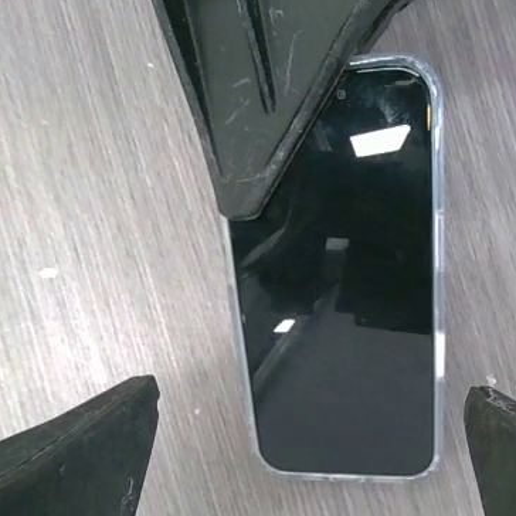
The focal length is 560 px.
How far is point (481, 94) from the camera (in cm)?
24.8
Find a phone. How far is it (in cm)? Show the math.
Location: (339, 257)
Edge pixels: (234, 267), (441, 267)
Apparent size = 441 - 234 = 207 px
True size ≈ 7.1 cm
Distance = focal length * true size / apparent size = 560 * 7.1 / 207 = 19.2 cm
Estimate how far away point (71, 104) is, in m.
0.225
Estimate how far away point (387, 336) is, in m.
0.195
